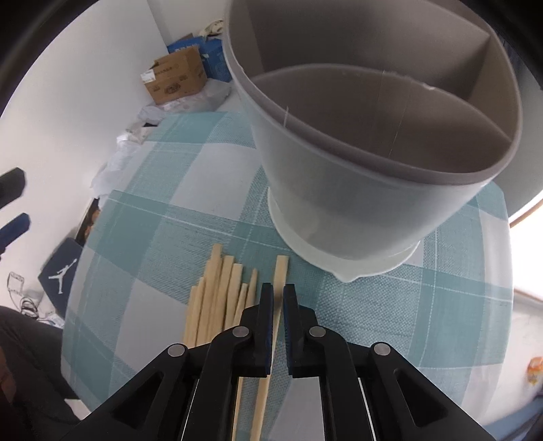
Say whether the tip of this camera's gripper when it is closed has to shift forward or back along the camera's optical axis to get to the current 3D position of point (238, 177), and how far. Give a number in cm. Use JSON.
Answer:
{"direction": "forward", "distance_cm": 4.2}

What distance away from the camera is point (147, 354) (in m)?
0.119

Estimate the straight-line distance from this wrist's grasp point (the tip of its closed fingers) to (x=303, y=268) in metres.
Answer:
0.023

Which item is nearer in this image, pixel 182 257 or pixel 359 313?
pixel 359 313

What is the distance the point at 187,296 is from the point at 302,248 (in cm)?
8.8

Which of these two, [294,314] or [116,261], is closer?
[294,314]

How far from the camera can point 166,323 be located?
0.129 meters

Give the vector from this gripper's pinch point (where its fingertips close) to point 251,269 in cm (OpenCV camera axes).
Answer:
(-1.9, -1.3, 1.1)

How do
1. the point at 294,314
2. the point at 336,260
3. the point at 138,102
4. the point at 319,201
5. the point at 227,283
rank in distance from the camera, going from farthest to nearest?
1. the point at 138,102
2. the point at 227,283
3. the point at 336,260
4. the point at 294,314
5. the point at 319,201

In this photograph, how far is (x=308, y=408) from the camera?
99mm

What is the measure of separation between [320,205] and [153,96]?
3.724 ft

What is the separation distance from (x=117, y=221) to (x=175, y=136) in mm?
117

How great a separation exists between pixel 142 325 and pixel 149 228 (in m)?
0.084

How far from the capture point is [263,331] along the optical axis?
0.249 ft

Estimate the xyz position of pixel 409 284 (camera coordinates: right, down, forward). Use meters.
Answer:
(0.093, 0.034, 0.123)

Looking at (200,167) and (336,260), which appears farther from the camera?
(200,167)

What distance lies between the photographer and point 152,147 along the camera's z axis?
0.666 feet

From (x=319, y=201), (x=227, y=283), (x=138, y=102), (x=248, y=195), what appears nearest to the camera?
(x=319, y=201)

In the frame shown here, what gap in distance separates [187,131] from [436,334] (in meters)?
0.307

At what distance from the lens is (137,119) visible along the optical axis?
761 millimetres

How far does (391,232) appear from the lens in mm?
67

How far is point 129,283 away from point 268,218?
0.430 ft

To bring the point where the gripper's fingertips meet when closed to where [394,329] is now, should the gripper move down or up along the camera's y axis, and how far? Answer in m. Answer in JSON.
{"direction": "down", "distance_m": 0.026}

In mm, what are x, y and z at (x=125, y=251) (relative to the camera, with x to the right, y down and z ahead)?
(-139, 15, 154)

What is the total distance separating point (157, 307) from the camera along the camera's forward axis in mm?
134

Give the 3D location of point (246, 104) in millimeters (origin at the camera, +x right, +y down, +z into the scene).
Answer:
(-9, -36, 49)

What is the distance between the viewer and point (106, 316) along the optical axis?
0.131 meters
